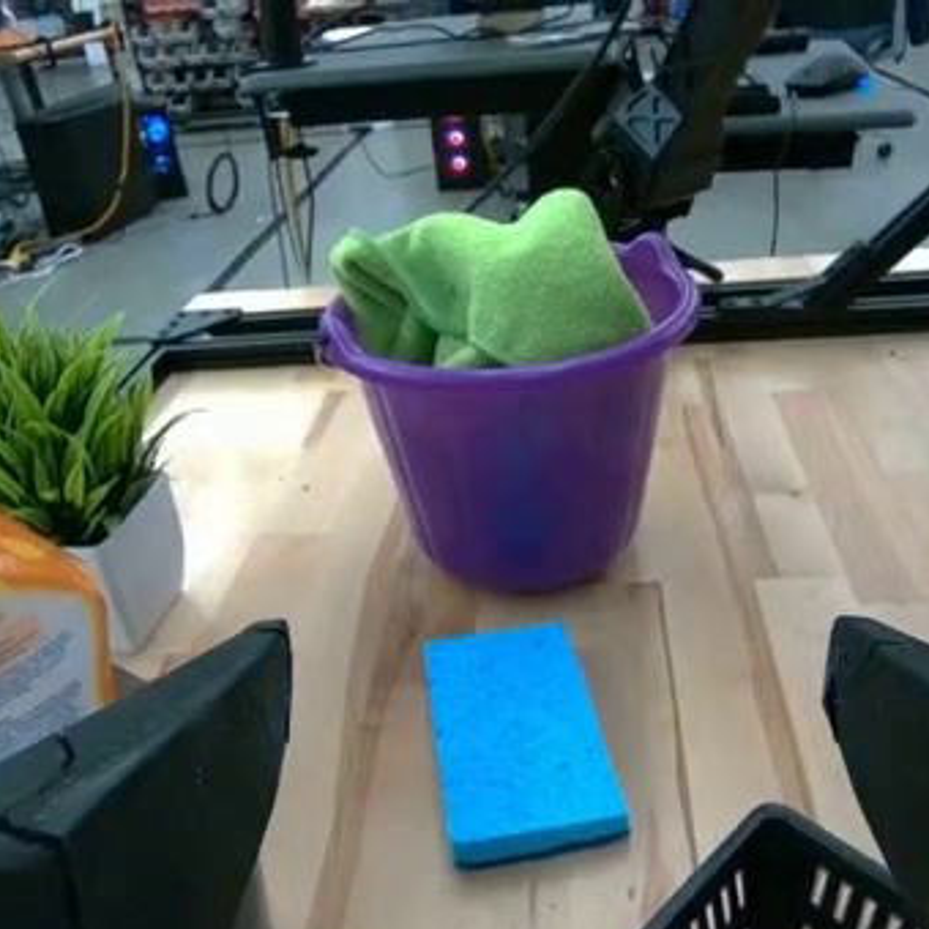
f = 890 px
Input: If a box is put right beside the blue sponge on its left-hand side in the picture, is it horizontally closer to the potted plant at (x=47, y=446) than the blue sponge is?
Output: Yes
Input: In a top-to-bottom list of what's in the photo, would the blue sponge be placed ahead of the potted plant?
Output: No
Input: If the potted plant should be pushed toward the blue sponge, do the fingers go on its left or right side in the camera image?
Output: Left
